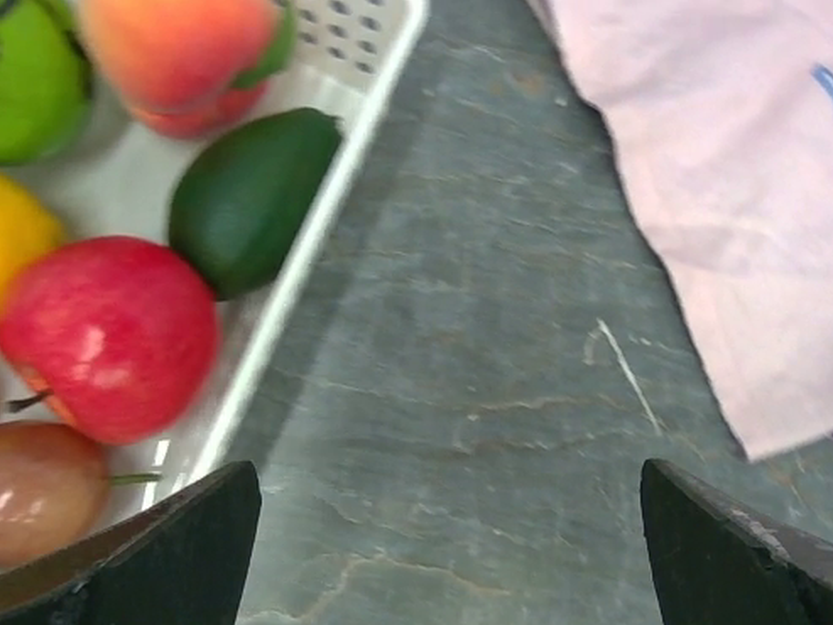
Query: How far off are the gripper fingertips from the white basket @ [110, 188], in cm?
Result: About 25.0 centimeters.
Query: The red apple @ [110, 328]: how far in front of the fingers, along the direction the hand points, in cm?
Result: 8.4 centimeters more.
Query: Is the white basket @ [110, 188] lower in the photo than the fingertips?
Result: No.
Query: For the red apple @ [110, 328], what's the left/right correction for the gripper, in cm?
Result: Probably 11.8 centimeters left.
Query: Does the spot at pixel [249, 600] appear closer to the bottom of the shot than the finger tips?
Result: Yes.
